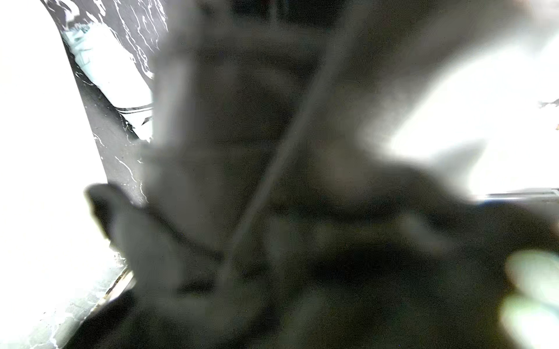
What's the z-distance of the surface at 47,327 from the camera?
(a) 12.7 cm
(b) 6.5 cm
(c) 24.7 cm
(d) 3.4 cm
Answer: (c)
What's the z-distance of the surface at 49,20 from the camera?
(a) 16.3 cm
(b) 28.3 cm
Answer: (a)
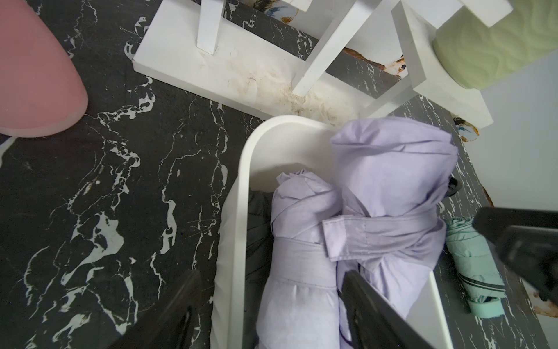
What's the z-distance of the surface at 448,124 from the camera?
(a) 61.5 cm
(b) 40.4 cm
Answer: (a)
What's the z-distance of the surface at 237,74 from the camera?
(a) 5.2 cm
(b) 16.5 cm
(c) 9.2 cm
(d) 29.6 cm
Answer: (d)
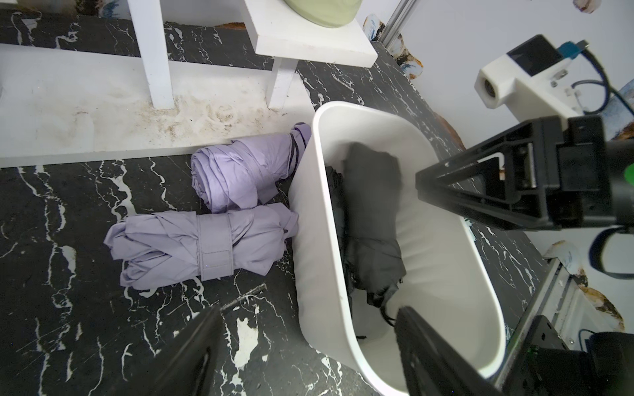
What's the z-distance of the surface at 336,305 from the camera?
(a) 33.6 cm
(b) 16.1 cm
Answer: (b)
What's the z-distance of the surface at 109,91 from the camera?
(a) 27.4 cm
(b) 43.3 cm
(c) 68.4 cm
Answer: (a)
